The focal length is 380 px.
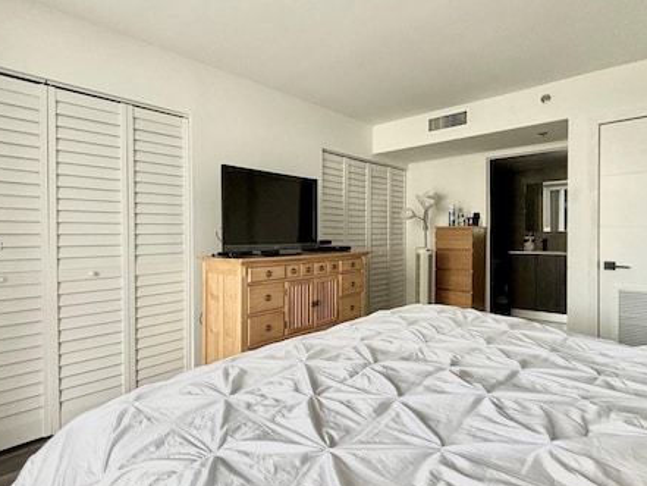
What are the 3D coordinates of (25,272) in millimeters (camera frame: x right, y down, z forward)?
(-1714, 170, 2005)

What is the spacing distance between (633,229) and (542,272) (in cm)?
237

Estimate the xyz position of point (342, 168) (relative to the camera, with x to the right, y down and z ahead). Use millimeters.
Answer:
(177, -817, 4233)

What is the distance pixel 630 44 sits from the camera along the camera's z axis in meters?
2.92

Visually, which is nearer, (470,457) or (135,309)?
(470,457)

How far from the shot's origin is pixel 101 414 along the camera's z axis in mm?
940

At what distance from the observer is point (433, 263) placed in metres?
4.68

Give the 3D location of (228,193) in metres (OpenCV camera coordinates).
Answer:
(-0.71, -0.36, 2.70)

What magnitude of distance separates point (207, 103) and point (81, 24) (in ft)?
3.08

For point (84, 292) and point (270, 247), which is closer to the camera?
point (84, 292)

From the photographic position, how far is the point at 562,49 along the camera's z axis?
9.55ft

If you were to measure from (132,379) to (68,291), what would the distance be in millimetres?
752

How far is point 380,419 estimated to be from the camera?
973 mm

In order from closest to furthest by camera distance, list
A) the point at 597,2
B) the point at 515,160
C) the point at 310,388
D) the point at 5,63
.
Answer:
the point at 310,388, the point at 5,63, the point at 597,2, the point at 515,160

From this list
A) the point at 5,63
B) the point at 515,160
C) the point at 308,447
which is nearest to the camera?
the point at 308,447

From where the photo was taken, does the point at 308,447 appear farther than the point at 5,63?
No

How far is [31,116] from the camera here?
2.03 metres

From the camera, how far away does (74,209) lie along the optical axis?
7.21 feet

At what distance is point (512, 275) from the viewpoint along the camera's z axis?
5.82 metres

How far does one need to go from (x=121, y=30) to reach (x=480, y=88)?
9.68ft

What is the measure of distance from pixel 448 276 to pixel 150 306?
3358 millimetres

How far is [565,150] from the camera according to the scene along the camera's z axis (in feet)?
14.6

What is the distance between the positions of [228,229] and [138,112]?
1.01m
